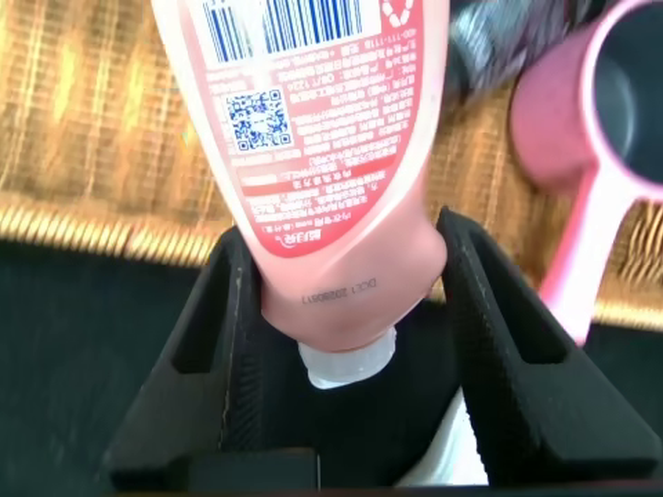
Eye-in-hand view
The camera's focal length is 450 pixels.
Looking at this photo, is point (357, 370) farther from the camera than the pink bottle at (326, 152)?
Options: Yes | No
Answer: Yes
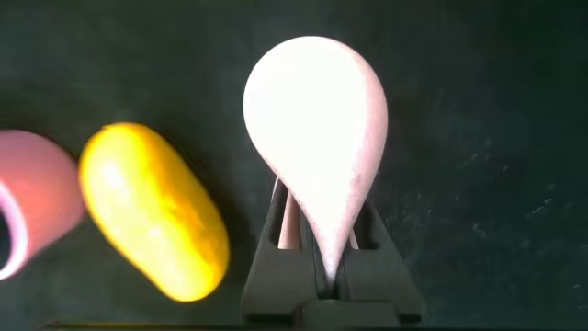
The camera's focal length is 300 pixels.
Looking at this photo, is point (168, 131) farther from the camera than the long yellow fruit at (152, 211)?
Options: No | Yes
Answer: Yes
